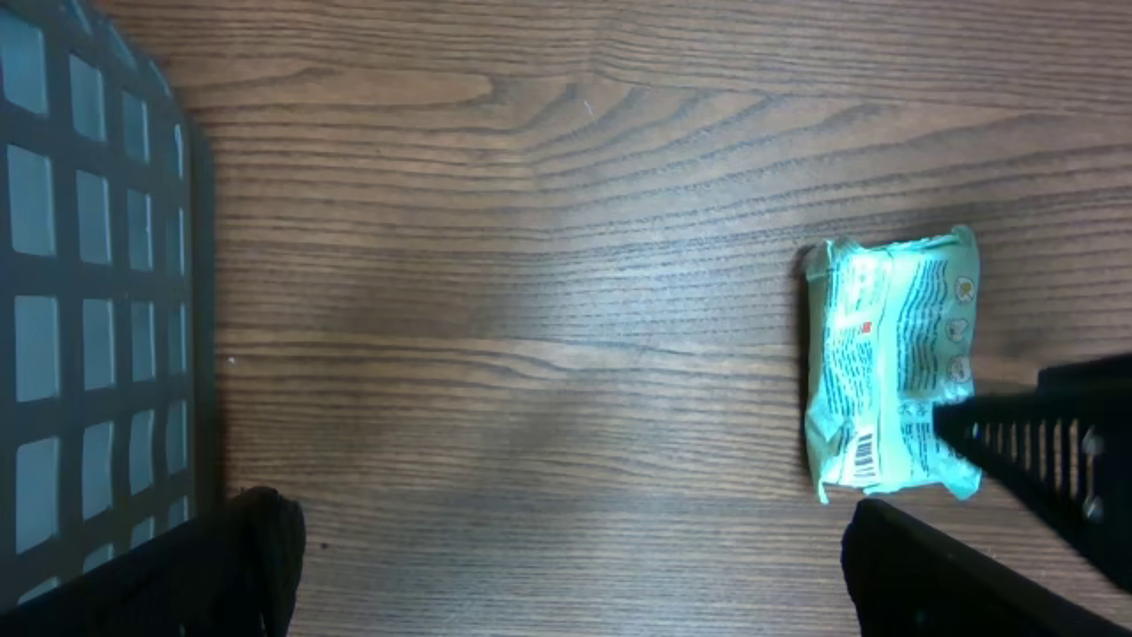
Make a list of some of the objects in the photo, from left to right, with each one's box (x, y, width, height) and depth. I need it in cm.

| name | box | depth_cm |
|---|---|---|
| gray plastic basket | [0, 0, 200, 610] | 16.5 |
| teal plastic packet | [803, 226, 179, 277] | 25.1 |

